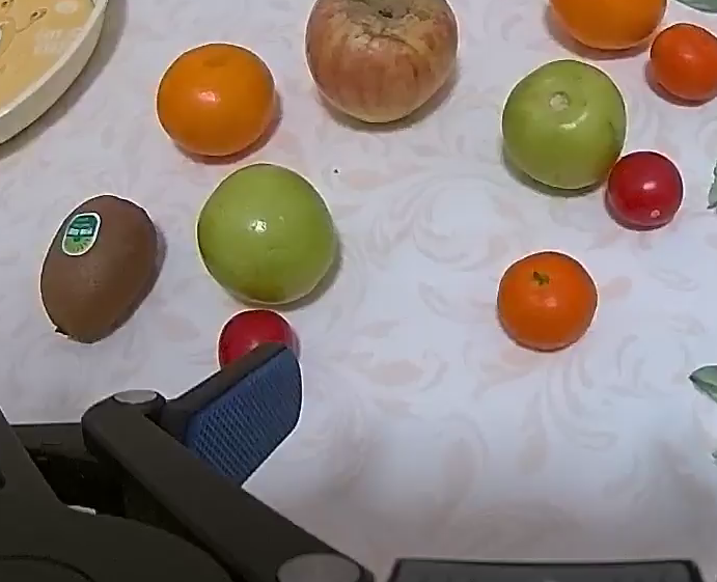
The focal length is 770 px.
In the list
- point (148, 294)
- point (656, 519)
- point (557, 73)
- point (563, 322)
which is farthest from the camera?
point (148, 294)

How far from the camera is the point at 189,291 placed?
0.347m

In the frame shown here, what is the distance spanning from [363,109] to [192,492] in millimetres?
293

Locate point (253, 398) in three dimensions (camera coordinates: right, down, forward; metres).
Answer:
(-0.017, 0.017, 0.123)

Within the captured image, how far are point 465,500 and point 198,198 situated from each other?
0.194 m

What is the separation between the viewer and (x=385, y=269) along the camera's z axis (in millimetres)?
334

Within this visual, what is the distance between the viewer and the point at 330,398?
309 mm

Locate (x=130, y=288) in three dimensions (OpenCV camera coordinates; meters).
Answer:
(-0.102, 0.001, 0.333)

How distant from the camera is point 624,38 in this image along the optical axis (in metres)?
0.354

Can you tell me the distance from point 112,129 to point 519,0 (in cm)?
24.2

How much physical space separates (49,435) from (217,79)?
11.20 inches

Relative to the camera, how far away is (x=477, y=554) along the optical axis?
264 millimetres

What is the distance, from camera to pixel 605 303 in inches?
11.95

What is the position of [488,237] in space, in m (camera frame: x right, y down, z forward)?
(0.056, -0.023, 0.332)

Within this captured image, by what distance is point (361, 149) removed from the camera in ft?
1.220

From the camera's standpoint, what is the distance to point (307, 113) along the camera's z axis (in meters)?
0.391

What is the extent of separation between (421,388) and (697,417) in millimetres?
107

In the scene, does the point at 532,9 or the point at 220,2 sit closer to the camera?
the point at 532,9

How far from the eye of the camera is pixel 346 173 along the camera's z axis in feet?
1.198

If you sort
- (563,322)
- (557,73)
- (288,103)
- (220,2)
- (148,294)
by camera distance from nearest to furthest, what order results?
(563,322)
(557,73)
(148,294)
(288,103)
(220,2)

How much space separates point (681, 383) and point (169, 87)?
266mm

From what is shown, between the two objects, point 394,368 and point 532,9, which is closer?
point 394,368

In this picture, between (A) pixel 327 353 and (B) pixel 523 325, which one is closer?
(B) pixel 523 325
